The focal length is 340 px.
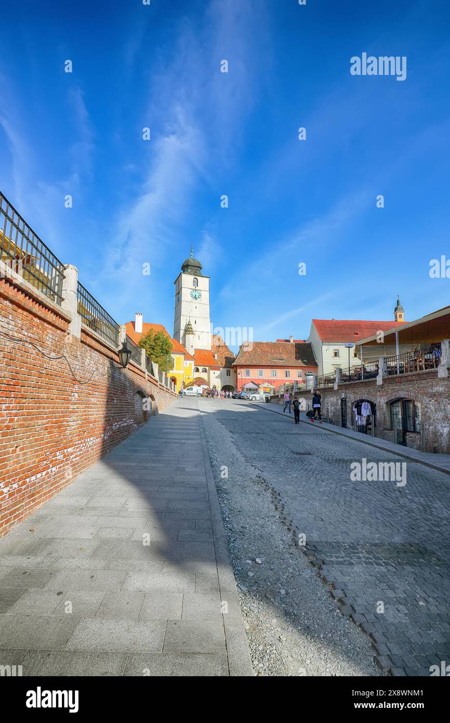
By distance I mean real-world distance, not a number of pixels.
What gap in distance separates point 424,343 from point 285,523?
57.0ft

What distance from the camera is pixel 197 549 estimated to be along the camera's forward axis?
4547 mm

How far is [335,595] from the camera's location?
12.5ft

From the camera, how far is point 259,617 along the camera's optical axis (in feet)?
11.2

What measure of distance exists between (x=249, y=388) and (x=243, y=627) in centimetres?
5224

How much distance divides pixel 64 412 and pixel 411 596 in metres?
6.14

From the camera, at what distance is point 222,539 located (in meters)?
4.86

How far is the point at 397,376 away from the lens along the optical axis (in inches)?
642

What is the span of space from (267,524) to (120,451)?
6.05 metres

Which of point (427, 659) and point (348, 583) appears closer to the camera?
point (427, 659)

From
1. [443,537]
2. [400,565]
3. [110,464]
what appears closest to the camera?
[400,565]

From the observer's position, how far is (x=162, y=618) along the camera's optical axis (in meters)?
3.20

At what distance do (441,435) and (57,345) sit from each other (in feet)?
43.9

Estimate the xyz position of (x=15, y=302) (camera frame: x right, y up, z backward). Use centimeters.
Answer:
(-291, 81, -479)

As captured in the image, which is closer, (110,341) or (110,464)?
(110,464)

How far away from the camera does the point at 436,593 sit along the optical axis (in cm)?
388

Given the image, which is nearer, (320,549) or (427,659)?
(427,659)

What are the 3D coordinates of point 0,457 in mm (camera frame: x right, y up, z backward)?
(-2946, -1257, -4520)

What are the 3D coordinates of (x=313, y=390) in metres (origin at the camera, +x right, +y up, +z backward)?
(7.07, -2.31, -27.67)

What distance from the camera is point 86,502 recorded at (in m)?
6.07

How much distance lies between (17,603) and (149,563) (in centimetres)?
138

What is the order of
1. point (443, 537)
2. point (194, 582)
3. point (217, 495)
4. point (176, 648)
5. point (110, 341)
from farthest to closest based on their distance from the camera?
point (110, 341)
point (217, 495)
point (443, 537)
point (194, 582)
point (176, 648)

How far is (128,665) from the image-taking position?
8.71ft
